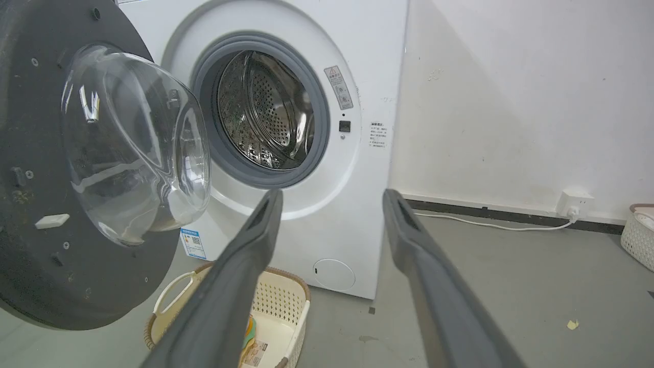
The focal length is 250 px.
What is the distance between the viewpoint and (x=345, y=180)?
1.761 ft

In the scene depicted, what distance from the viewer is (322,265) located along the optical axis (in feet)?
2.147

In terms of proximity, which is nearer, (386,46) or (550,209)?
(386,46)

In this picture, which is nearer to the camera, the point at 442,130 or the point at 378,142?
the point at 378,142

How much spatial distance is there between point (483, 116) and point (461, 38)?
0.275 m

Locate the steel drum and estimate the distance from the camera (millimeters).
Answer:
(260, 113), 880 millimeters

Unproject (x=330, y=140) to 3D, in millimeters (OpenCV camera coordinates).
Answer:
(9, -85, 523)

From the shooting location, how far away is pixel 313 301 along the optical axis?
0.689 m

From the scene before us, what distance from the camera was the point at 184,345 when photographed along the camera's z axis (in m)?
0.052

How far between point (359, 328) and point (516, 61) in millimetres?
940

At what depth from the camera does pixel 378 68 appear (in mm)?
424

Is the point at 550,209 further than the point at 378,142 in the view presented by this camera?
Yes

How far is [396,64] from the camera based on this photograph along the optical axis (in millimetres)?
413

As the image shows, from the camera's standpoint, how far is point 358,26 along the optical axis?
16.01 inches

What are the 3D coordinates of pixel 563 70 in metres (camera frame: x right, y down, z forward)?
(0.753, -0.350, 0.760)

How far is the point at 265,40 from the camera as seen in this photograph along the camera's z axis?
18.52 inches

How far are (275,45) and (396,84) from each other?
236 mm

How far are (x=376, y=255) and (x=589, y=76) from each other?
0.885 m
